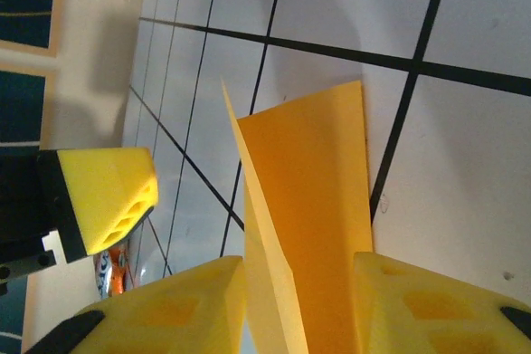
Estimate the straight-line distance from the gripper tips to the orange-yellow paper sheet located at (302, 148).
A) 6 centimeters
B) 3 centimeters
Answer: A
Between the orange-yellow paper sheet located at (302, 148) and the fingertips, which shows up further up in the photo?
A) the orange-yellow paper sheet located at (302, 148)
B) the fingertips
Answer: A
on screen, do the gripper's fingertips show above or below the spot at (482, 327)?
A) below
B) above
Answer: B
